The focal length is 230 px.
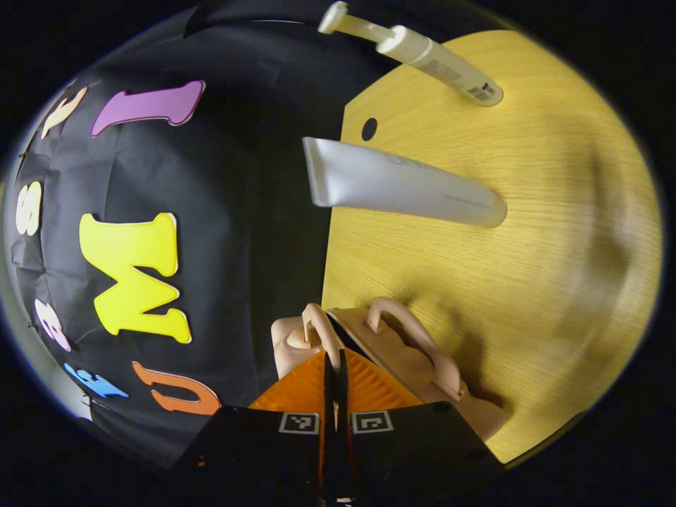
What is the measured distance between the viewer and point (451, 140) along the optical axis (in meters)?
0.213

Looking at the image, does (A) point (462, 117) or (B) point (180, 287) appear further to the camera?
(B) point (180, 287)

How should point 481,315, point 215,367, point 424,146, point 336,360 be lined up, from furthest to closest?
point 215,367 → point 424,146 → point 481,315 → point 336,360

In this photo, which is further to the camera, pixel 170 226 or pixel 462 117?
pixel 170 226

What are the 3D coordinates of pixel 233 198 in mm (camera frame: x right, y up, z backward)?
(-210, 125, -403)

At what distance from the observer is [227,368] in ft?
1.575

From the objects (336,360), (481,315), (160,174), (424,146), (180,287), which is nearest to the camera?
(336,360)

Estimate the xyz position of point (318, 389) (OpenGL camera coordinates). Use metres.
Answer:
(-0.009, -0.074, -0.088)

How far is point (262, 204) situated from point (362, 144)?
0.797ft

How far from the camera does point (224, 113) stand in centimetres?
34.4

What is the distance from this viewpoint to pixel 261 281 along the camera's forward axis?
46.3cm

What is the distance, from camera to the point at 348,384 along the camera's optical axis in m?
0.095

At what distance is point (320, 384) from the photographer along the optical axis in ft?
0.304

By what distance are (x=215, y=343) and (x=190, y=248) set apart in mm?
277

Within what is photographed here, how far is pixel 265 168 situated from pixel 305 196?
0.111 metres

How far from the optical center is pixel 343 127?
17.67 inches

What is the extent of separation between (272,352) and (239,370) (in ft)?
0.409

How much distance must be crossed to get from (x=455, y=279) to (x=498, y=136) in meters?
0.183

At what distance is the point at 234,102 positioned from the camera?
34.2cm

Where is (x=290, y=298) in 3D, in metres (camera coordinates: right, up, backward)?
(-0.110, -0.119, -0.498)

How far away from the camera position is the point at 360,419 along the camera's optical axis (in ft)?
0.194

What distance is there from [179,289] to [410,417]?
0.512 m
